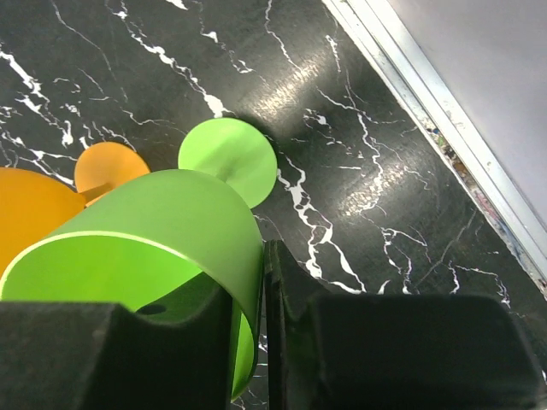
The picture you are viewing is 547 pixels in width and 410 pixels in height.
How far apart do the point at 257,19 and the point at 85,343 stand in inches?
10.41

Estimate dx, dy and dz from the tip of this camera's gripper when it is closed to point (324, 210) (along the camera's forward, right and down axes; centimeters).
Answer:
(13.9, 5.1, -1.5)

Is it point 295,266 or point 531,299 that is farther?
point 531,299

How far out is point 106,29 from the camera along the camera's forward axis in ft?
0.85

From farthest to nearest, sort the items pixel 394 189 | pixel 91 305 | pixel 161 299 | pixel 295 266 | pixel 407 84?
pixel 394 189 > pixel 407 84 > pixel 295 266 > pixel 161 299 > pixel 91 305

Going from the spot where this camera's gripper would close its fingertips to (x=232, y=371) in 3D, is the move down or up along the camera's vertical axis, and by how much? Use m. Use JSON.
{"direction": "down", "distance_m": 0.040}

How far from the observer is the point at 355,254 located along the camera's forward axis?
29.8 centimetres

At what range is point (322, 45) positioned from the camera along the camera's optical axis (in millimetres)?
248

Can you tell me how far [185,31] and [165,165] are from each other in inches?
4.23

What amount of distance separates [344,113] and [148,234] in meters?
0.21

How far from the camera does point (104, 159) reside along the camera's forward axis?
291mm

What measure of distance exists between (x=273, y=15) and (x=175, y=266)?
0.20 m

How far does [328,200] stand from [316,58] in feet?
0.37

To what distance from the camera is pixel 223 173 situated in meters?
0.28

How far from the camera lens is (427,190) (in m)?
0.27

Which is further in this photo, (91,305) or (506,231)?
(506,231)

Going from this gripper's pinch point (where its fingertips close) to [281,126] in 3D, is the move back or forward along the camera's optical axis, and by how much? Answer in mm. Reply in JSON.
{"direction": "forward", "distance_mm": 120}

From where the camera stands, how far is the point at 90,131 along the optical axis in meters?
0.29

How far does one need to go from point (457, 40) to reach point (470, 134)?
0.239 feet

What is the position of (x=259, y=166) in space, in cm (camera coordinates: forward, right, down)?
(27.2, -1.2, -3.4)

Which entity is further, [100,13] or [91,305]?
[100,13]

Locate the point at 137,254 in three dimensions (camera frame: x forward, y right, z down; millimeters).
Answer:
(147, -60, 20)

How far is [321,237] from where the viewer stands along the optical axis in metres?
0.30

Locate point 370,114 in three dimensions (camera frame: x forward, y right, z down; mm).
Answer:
(260, 75, -72)

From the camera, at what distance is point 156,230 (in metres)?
0.09

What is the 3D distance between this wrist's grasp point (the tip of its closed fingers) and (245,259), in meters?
0.04

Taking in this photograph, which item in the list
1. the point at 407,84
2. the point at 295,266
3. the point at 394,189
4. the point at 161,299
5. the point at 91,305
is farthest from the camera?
the point at 394,189
